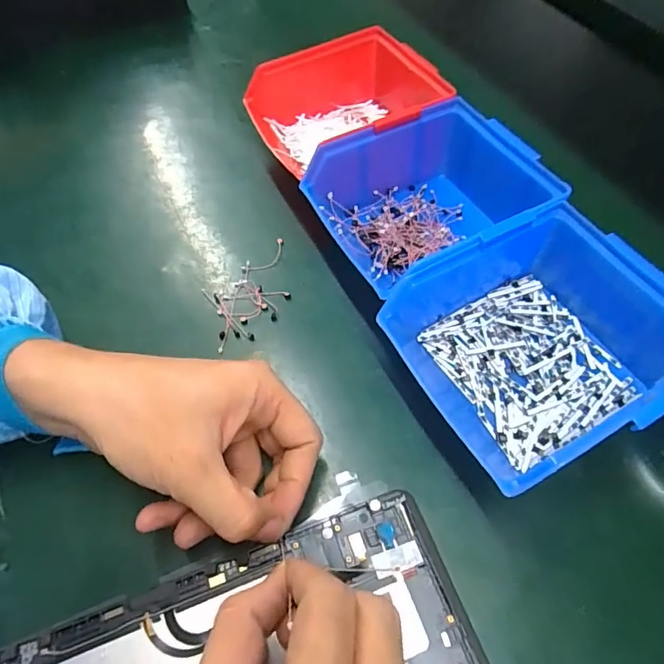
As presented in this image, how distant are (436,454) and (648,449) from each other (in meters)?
0.12

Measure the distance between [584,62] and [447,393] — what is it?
54.7cm

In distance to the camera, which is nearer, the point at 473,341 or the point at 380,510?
the point at 380,510

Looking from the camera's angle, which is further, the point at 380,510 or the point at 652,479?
the point at 652,479

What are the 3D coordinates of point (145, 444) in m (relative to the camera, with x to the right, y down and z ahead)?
(-0.079, 0.047, 0.197)

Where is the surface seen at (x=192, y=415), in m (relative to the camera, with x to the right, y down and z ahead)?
(-0.062, 0.037, 0.209)

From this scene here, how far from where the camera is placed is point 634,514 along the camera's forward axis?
24.8cm

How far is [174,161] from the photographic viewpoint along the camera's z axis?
0.42m

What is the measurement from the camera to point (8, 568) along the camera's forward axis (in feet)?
0.81

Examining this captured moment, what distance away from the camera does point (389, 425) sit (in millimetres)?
284

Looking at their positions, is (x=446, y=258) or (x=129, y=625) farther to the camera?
(x=446, y=258)

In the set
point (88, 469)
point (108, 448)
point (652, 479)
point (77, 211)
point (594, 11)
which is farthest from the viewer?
point (594, 11)

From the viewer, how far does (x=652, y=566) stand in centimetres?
23.7

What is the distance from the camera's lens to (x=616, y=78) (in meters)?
0.58

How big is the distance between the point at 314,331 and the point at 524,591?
0.624 ft

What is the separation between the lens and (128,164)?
16.64 inches

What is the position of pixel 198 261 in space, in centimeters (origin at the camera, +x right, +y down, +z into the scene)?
(-10.0, -5.3, 35.1)

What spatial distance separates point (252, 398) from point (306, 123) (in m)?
0.28

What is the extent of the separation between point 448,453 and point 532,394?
63mm

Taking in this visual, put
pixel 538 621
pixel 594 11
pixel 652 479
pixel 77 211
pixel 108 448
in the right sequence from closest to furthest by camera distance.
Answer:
1. pixel 108 448
2. pixel 538 621
3. pixel 652 479
4. pixel 77 211
5. pixel 594 11

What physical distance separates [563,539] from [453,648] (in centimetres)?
8.7

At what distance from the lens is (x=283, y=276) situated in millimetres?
342

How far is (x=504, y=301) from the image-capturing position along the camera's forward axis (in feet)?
1.04
